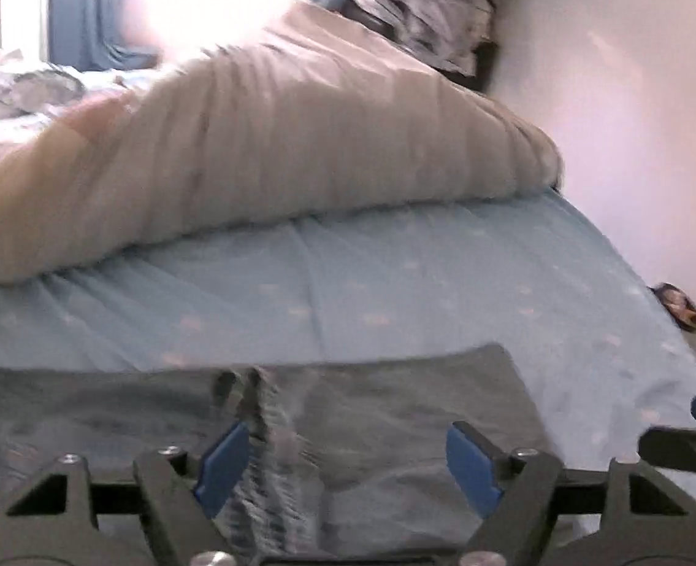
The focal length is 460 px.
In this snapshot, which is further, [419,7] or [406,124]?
[419,7]

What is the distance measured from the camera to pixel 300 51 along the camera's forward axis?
68.3 cm

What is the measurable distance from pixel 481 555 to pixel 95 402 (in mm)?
368

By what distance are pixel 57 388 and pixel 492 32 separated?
2548mm

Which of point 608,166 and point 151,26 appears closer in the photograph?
point 608,166

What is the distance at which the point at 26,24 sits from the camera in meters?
1.32

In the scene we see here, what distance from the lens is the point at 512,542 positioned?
0.203 ft

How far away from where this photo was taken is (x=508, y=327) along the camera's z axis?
578mm

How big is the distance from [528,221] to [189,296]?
619 mm

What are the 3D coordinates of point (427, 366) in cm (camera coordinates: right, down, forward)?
(8.4, 8.7, 47.1)

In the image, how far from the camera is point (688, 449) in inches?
8.45

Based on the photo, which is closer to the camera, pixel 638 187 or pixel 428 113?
pixel 428 113

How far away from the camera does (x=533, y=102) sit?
200.0 centimetres

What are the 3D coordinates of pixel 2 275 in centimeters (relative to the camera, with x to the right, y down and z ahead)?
(-41.2, -1.9, 43.0)

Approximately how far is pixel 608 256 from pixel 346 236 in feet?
1.71

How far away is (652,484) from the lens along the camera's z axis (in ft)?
0.25

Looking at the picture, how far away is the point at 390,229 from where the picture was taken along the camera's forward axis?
0.69 metres

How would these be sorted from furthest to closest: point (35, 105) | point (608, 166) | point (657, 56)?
point (608, 166) > point (657, 56) > point (35, 105)

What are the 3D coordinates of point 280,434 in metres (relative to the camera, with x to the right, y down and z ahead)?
(-0.054, 0.119, 0.343)

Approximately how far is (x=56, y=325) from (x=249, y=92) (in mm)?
370

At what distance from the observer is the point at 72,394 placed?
1.103ft

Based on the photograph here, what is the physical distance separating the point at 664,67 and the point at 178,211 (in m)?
1.77

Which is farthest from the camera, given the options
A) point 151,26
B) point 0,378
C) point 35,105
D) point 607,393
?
point 151,26
